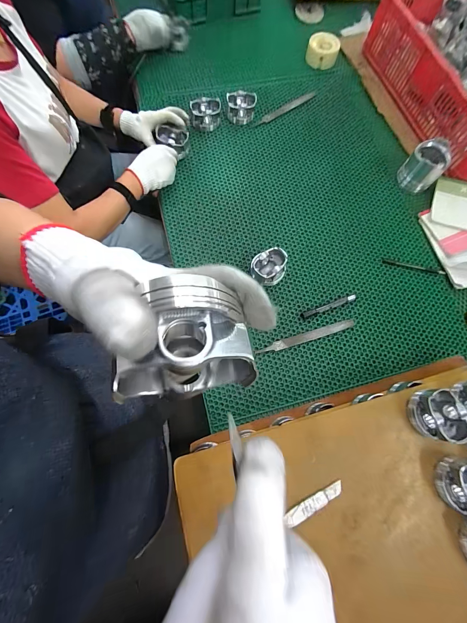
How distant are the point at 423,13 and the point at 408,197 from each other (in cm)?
60.2

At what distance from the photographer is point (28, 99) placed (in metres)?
0.490

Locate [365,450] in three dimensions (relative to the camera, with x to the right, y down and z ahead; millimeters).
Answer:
(220, 231, 450)

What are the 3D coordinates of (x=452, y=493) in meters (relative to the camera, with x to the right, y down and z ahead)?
(0.339, 0.281, 0.419)

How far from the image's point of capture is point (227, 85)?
32.34 inches

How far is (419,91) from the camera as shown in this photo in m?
0.754

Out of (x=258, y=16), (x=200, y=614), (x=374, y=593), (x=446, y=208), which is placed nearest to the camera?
(x=200, y=614)

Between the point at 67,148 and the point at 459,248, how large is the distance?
93.8cm

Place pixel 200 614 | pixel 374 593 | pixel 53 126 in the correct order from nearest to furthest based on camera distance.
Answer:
pixel 200 614 < pixel 374 593 < pixel 53 126

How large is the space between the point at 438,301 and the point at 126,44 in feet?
3.428

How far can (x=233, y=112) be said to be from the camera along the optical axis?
75.2 cm

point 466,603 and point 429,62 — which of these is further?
point 429,62

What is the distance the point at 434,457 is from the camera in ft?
1.482

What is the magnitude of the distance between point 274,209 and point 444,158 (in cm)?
42.9

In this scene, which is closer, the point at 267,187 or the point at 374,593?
the point at 374,593

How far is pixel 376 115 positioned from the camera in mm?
808

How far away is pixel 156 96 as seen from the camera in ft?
2.618

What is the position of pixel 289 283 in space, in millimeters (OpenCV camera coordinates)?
(136, -68, 649)

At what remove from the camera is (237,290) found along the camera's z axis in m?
0.170

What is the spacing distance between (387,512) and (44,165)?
0.872m

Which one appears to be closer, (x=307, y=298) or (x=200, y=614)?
(x=200, y=614)

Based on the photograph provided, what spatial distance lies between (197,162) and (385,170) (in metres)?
0.519

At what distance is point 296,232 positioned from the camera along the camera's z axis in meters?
0.693
